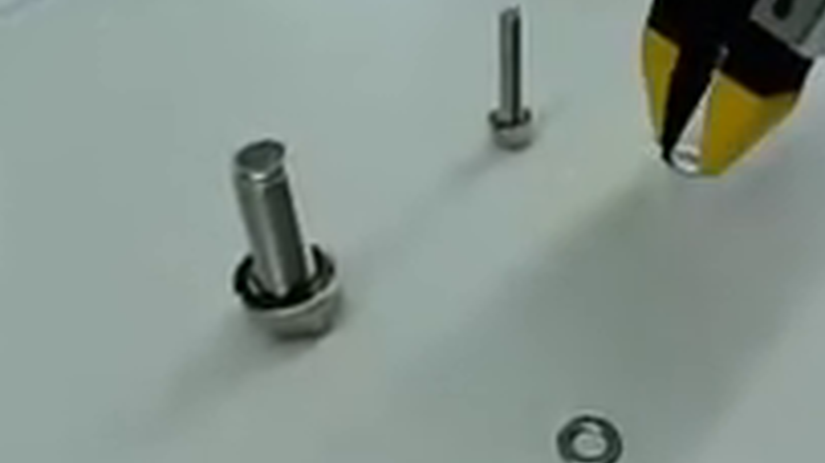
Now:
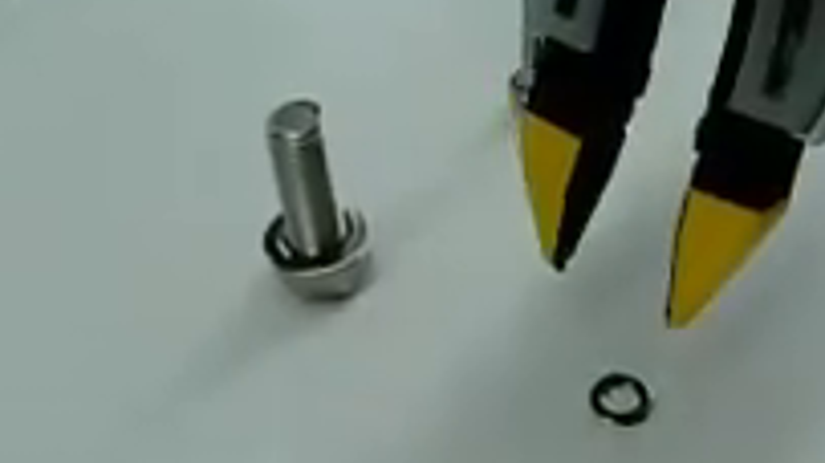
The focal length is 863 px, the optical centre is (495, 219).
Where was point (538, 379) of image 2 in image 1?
[512, 414]
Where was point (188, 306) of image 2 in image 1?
[166, 337]
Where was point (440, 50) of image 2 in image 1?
[424, 79]
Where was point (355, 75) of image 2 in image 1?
[337, 104]
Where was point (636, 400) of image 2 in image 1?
[605, 443]
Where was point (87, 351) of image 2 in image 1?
[66, 380]
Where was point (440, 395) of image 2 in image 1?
[411, 430]
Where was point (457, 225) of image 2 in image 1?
[433, 257]
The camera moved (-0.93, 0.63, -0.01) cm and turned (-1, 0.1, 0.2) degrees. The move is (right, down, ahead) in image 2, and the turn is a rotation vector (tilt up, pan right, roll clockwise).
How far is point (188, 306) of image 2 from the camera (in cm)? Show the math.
Same point in image 1: (166, 337)
Lens distortion: too large to triangulate
Estimated depth ~ 28.4 cm
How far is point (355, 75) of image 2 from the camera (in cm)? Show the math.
Same point in image 1: (337, 104)
Lens distortion: small
Corrected for the turn = (337, 104) rotated by (1, -0.1, -0.2) degrees = (335, 89)
Shift in x = 335 - 355 = -20 px
Pixels from centre = 335 - 495 = -160 px
Depth = (focal length * move right - pixels from centre * move ahead) / shift = (863 * (-0.93) - (-160) * (-0.01)) / (-20) = (-802.59 - 1.6) / (-20) = -804.19 / (-20) = 40.2 cm
